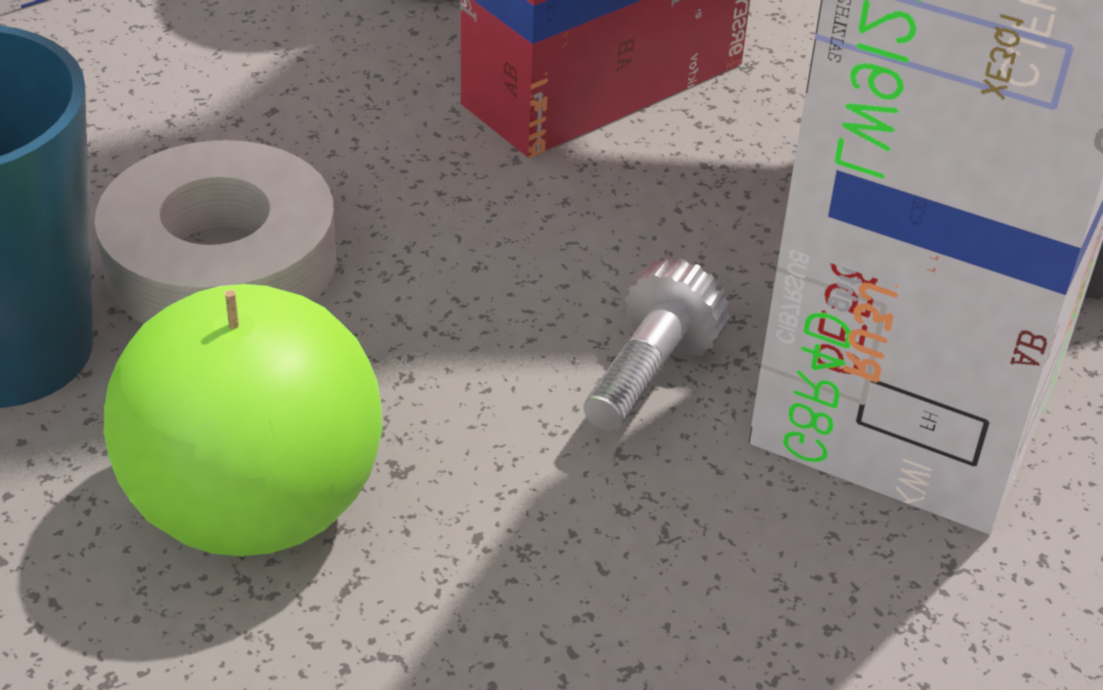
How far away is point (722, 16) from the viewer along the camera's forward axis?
1.931 feet

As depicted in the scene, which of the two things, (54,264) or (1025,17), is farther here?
(54,264)

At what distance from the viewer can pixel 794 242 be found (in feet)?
1.395

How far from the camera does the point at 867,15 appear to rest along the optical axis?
377 millimetres

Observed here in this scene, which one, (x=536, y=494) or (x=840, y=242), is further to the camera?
(x=536, y=494)

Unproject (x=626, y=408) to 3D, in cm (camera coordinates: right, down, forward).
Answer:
(2.0, 1.7, 46.2)

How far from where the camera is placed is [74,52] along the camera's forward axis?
0.602 meters

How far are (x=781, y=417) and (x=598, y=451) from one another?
0.164ft

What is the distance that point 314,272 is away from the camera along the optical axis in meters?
0.506

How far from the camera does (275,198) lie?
516 millimetres

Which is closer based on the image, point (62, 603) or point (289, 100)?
point (62, 603)

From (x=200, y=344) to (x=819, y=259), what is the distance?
150mm

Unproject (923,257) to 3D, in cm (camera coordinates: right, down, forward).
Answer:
(8.7, -2.1, 41.0)

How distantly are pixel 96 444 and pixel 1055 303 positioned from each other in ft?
0.816

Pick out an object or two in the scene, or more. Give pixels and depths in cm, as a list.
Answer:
- bolt (664,328): 48.0 cm

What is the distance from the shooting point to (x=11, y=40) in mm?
456

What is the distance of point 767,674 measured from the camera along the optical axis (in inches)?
16.51
